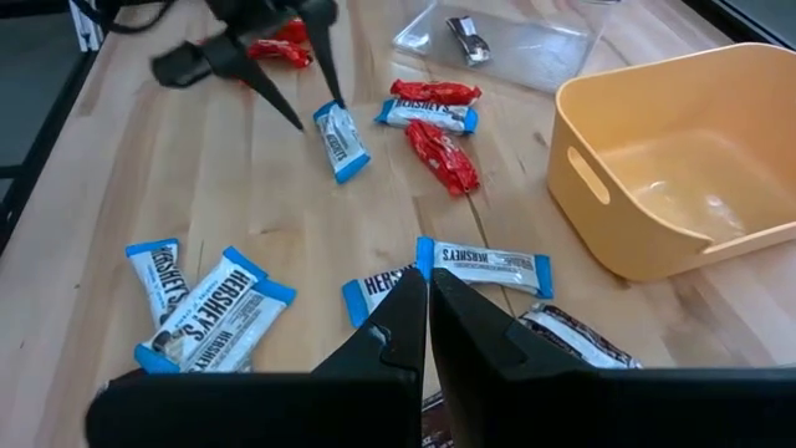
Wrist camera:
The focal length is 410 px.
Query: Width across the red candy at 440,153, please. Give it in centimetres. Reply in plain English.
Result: Just about 2.9 cm.
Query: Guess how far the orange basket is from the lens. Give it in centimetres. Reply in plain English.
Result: 33.6 cm or so.
